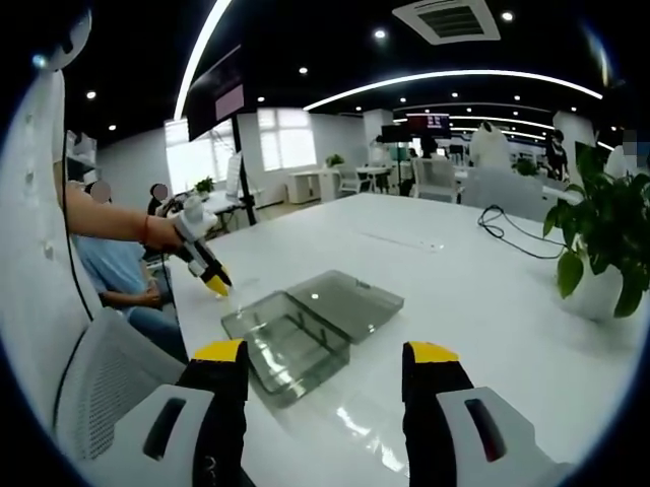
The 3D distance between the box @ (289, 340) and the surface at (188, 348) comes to 0.180 meters.
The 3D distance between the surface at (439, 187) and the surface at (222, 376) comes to 2.250 meters.
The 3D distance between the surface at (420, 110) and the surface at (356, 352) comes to 6.787 meters.
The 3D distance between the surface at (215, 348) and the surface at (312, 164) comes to 6.068 meters.
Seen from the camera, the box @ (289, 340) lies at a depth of 0.296 meters.
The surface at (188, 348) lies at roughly 0.278 meters from the camera.
